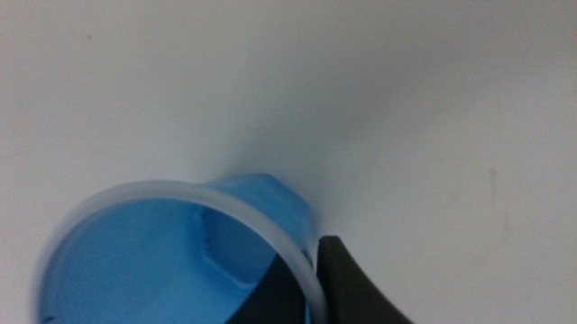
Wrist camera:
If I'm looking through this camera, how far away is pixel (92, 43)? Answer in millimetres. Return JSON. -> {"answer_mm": 155}
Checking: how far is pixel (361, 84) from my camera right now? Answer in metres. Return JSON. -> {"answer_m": 0.144}
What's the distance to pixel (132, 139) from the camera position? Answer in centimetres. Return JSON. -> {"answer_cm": 15.8}
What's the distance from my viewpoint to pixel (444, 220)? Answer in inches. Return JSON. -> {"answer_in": 5.8}
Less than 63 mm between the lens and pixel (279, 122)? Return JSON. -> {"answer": false}
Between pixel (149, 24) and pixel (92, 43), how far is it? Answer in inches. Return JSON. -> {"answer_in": 0.9}
